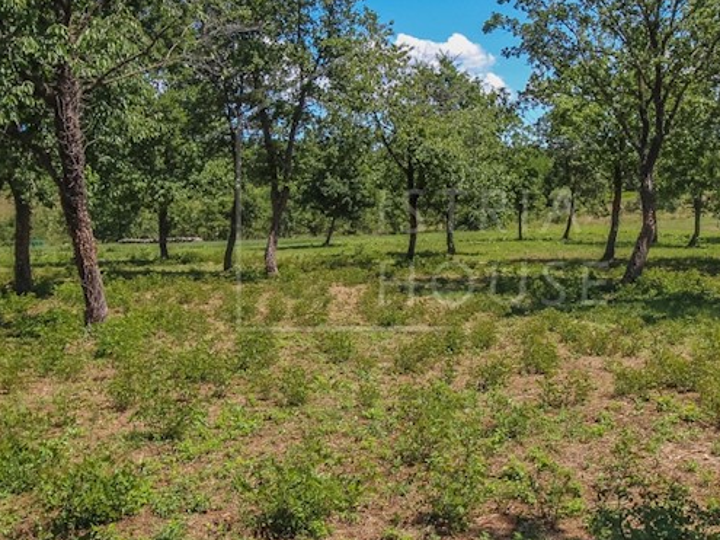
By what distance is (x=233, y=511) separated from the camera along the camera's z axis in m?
7.11

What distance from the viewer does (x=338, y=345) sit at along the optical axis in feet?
43.7

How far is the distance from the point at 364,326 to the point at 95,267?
19.7ft

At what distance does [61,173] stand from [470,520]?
1227cm

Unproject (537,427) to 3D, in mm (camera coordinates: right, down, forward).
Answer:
(2286, 1915, 8983)

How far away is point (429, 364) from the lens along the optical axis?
1245 cm

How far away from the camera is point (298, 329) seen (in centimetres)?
1596

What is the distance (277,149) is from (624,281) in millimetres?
14074

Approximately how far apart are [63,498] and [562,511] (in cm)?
464

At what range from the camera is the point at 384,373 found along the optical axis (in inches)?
472

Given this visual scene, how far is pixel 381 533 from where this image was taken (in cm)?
656

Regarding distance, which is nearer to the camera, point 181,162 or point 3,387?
point 3,387

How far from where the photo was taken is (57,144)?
15.5 m

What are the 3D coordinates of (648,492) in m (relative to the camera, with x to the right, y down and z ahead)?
(2.59, 1.93, 6.34)

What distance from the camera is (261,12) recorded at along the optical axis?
78.3 feet

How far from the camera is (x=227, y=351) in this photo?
13.5 meters

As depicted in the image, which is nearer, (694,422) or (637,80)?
(694,422)

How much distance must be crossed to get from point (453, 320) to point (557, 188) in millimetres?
36631

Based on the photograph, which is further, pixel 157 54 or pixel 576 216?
pixel 576 216

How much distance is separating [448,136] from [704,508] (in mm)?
27787

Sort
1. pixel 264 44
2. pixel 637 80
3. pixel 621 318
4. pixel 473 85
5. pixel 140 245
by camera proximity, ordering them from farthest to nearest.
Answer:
pixel 140 245 → pixel 473 85 → pixel 264 44 → pixel 637 80 → pixel 621 318

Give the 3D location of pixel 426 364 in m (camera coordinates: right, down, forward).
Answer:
(1.22, 1.55, 12.32)

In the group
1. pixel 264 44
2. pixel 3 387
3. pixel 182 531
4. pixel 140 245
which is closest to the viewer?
pixel 182 531
